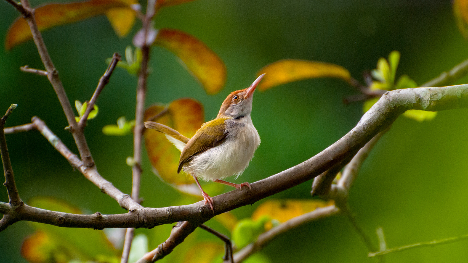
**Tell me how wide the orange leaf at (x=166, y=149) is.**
approx. 0.036 m

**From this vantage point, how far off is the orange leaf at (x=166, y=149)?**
approx. 0.339 m

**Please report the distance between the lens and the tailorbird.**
approx. 0.298 m

